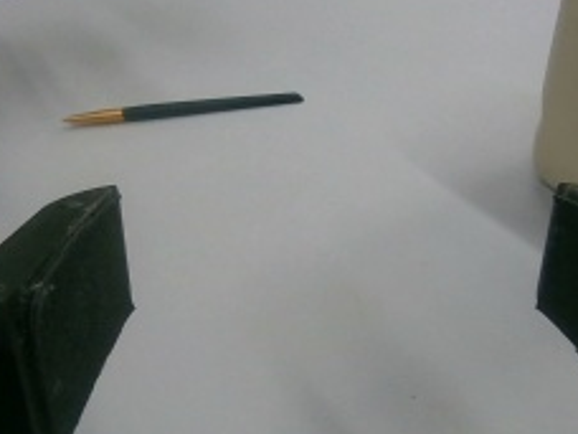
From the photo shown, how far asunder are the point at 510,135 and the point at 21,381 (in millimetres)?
259

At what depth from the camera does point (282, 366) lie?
0.202 m

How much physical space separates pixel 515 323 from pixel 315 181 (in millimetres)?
117

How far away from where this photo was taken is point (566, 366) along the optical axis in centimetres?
18.3

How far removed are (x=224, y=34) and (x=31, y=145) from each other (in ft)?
0.514

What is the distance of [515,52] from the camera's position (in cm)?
33.0

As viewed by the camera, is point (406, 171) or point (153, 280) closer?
point (153, 280)

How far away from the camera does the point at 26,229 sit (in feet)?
0.278

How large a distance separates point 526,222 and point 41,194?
9.68 inches

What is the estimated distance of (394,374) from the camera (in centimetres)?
19.2

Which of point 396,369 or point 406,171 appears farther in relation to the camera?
point 406,171

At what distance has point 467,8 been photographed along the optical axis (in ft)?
1.238

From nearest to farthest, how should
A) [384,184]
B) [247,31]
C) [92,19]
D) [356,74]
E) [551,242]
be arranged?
[551,242] < [384,184] < [356,74] < [247,31] < [92,19]

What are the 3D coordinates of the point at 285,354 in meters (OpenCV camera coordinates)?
(-0.001, 0.052, 0.206)

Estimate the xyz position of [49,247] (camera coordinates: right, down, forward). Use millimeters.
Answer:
(-34, 4, 79)

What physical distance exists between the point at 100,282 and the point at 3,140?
30.0cm

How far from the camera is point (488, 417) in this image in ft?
0.577

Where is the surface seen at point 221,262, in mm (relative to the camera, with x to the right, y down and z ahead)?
(-30, 20, 245)

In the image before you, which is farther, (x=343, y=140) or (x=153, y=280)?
(x=343, y=140)

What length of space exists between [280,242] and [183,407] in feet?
0.276

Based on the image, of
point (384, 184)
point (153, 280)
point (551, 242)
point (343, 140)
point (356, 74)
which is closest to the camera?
point (551, 242)

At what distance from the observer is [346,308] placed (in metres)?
0.217

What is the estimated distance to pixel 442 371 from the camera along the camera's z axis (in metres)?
0.190
